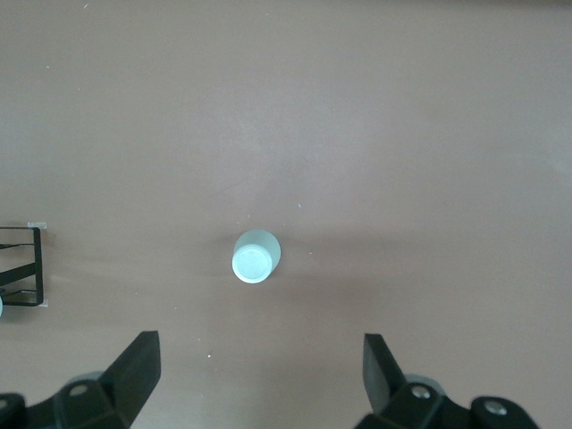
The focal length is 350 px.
Query: What's the z-distance of the spot at (546,47) from the camera?
Result: 0.532m
Query: Find out if the spot at (329,257) is farther than 1m from the camera
Result: no
Query: Please compute the straight-line distance between the spot at (120,52) and the spot at (546,216).
Result: 0.731m
